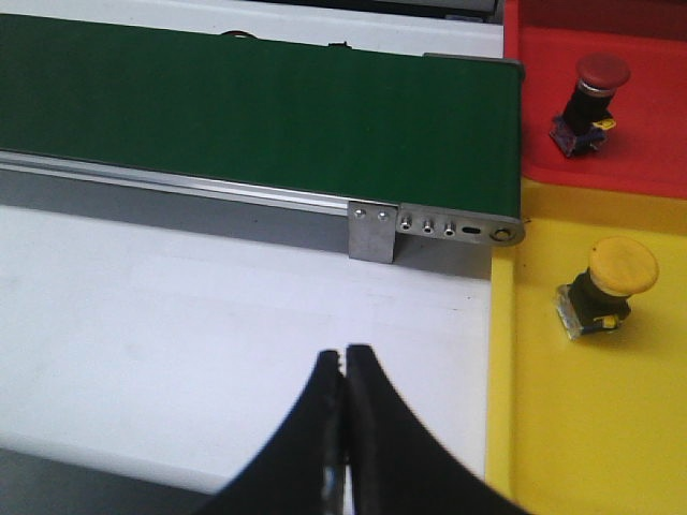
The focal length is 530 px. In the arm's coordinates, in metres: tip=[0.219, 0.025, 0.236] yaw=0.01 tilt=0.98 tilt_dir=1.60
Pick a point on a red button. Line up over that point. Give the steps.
Red button: pixel (602, 70)
Where the gripper would land: below the picture
Gap right in the picture ≈ 0.186 m
Gap up in the picture ≈ 0.290 m
Picture right, in the arm's axes = (cos(yaw), sin(yaw)) = (cos(0.01), sin(0.01)) = (1.000, 0.010)
Picture up, in the arm's axes = (-sin(yaw), cos(yaw)) = (-0.010, 1.000)
Move = gap right × picture right + gap up × picture up = 0.186 × (1.000, 0.010) + 0.290 × (-0.010, 1.000) = (0.183, 0.292) m
Goal = tip + move = (0.219, 0.025) + (0.183, 0.292) = (0.402, 0.317) m
Length of the move = √(0.183² + 0.292²) = 0.345 m
Already lined up (within 0.02 m)? 0.345 ≥ 0.02, so no
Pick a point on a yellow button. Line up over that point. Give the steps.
Yellow button: pixel (624, 267)
Where the gripper would land: below the picture
Gap right in the picture ≈ 0.151 m
Gap up in the picture ≈ 0.121 m
Picture right, in the arm's axes = (cos(yaw), sin(yaw)) = (cos(0.01), sin(0.01)) = (1.000, 0.010)
Picture up, in the arm's axes = (-sin(yaw), cos(yaw)) = (-0.010, 1.000)
Move = gap right × picture right + gap up × picture up = 0.151 × (1.000, 0.010) + 0.121 × (-0.010, 1.000) = (0.150, 0.123) m
Goal = tip + move = (0.219, 0.025) + (0.150, 0.123) = (0.369, 0.148) m
Length of the move = √(0.150² + 0.123²) = 0.194 m
Already lined up (within 0.02 m)? 0.194 ≥ 0.02, so no
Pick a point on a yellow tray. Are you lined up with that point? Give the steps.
Yellow tray: pixel (587, 437)
Where the gripper would land: below the picture
Gap right in the picture ≈ 0.135 m
Gap up in the picture ≈ 0.050 m
Picture right, in the arm's axes = (cos(yaw), sin(yaw)) = (cos(0.01), sin(0.01)) = (1.000, 0.010)
Picture up, in the arm's axes = (-sin(yaw), cos(yaw)) = (-0.010, 1.000)
Move = gap right × picture right + gap up × picture up = 0.135 × (1.000, 0.010) + 0.050 × (-0.010, 1.000) = (0.135, 0.051) m
Goal = tip + move = (0.219, 0.025) + (0.135, 0.051) = (0.354, 0.076) m
Length of the move = √(0.135² + 0.051²) = 0.144 m
Lined up (within 0.02 m)? 0.144 ≥ 0.02, so no
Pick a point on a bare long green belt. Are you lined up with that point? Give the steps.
Bare long green belt: pixel (399, 144)
Where the gripper would land: below the picture
Gap right in the picture ≈ 0.032 m
Gap up in the picture ≈ 0.231 m
Picture right, in the arm's axes = (cos(yaw), sin(yaw)) = (cos(0.01), sin(0.01)) = (1.000, 0.010)
Picture up, in the arm's axes = (-sin(yaw), cos(yaw)) = (-0.010, 1.000)
Move = gap right × picture right + gap up × picture up = 0.032 × (1.000, 0.010) + 0.231 × (-0.010, 1.000) = (0.030, 0.231) m
Goal = tip + move = (0.219, 0.025) + (0.030, 0.231) = (0.249, 0.256) m
Length of the move = √(0.030² + 0.231²) = 0.233 m
Lined up (within 0.02 m)? 0.233 ≥ 0.02, so no
